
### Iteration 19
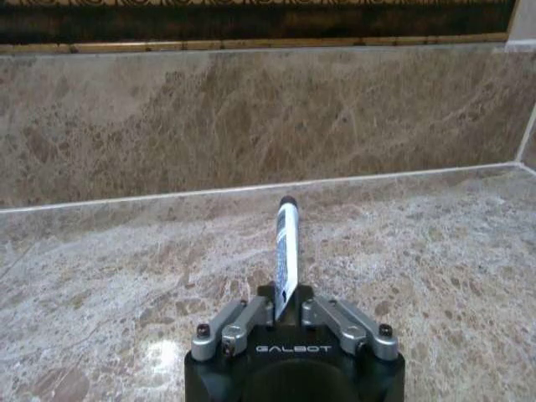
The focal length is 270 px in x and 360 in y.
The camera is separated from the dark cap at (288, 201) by 275 mm.
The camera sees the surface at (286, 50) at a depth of 294 mm.
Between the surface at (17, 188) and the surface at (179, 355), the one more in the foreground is the surface at (179, 355).
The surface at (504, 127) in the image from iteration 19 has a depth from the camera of 364 mm.

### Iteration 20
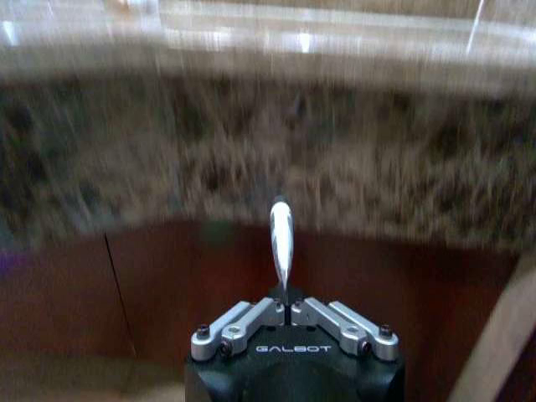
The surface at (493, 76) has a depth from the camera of 234 mm.
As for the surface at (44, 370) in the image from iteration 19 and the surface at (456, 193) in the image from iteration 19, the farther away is the surface at (456, 193) in the image from iteration 19.

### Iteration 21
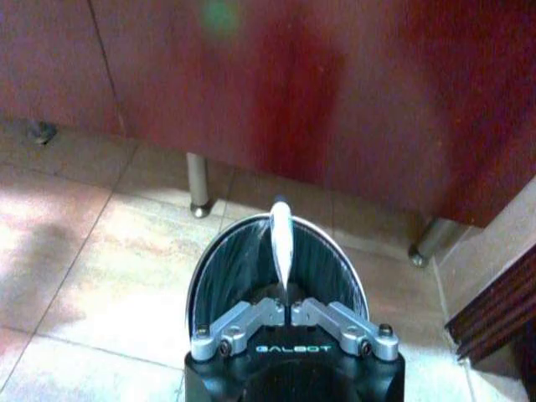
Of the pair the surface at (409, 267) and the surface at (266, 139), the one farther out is the surface at (409, 267).
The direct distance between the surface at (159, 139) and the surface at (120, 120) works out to 74 mm.

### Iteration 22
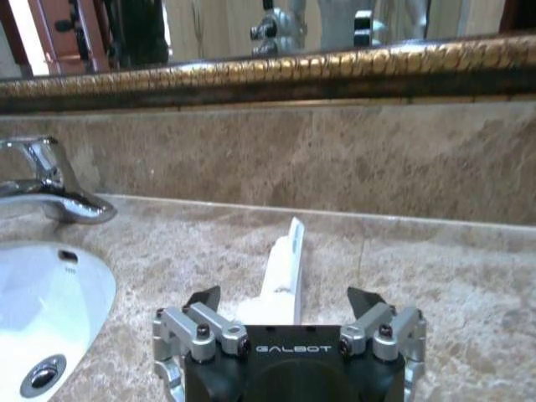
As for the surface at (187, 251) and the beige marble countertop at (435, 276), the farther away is the surface at (187, 251).
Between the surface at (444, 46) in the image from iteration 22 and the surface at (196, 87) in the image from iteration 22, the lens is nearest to the surface at (444, 46) in the image from iteration 22.
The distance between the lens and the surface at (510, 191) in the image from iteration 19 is 336 mm.
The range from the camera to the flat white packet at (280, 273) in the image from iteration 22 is 277 mm.
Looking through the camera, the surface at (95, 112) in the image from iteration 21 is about 517 mm away.
